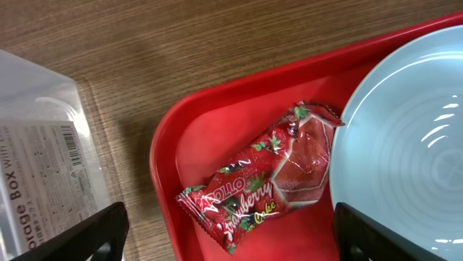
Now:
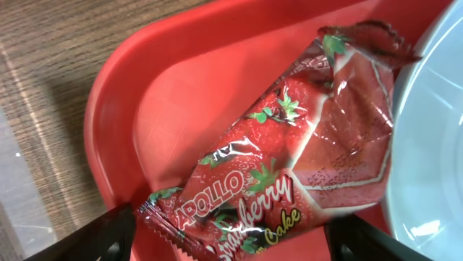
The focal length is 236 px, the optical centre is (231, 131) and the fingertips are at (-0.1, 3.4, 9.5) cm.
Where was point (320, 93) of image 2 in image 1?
[292, 137]
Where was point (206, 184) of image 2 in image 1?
[221, 184]
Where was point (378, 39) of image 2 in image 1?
[323, 112]
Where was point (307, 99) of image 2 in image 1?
[285, 139]
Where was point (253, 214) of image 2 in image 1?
[248, 203]
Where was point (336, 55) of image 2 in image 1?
[300, 118]
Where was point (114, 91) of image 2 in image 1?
[167, 129]
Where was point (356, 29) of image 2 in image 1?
[311, 106]
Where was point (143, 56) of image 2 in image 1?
[186, 109]
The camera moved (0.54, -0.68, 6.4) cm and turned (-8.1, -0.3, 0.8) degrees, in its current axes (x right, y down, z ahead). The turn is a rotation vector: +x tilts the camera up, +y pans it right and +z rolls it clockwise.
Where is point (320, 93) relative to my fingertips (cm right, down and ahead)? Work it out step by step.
In image 1: (292, 137)
Lens distortion: small, but the point shifts too little to triangulate reliably
Depth by eye ≈ 7.6 cm
Right of the camera = (x − centre x) × depth ÷ focal length = (320 − 231) × 7.6 ÷ 236 = 2.9 cm
Down from the camera = (y − centre y) × depth ÷ focal length = (93 − 131) × 7.6 ÷ 236 = -1.2 cm
From the fingertips = (right, down, depth) − fingertips = (2.9, -1.2, 7.6) − (-0.1, 3.4, 9.5) = (3.0, -4.6, -1.9) cm
Between the fingers? no
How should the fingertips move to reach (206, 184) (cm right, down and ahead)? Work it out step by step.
In image 1: (221, 184)
Lens distortion: small
Without the rotation = (221, 184) rotated by (8.1, 0.3, -0.8) degrees = (223, 150)
Shift in y = 150 − 184 = -34 px
Pixels from centre = 150 − 131 = 19 px
Depth = (focal length × move down − pixels from centre × move ahead) ÷ shift = (236 × (-0.68) − 19 × 6.4) ÷ (-34) = (-160.48 − 121.6) ÷ (-34) = -282.08 ÷ (-34) = 8.3 cm
Right of the camera = (x − centre x) × depth ÷ focal length = (206 − 231) × 8.3 ÷ 236 = -0.9 cm
Down from the camera = (y − centre y) × depth ÷ focal length = (184 − 131) × 8.3 ÷ 236 = 1.9 cm
From the fingertips = (right, down, depth) − fingertips = (-0.9, 1.9, 8.3) − (-0.1, 3.4, 9.5) = (-0.8, -1.5, -1.2) cm
Between the fingers? no
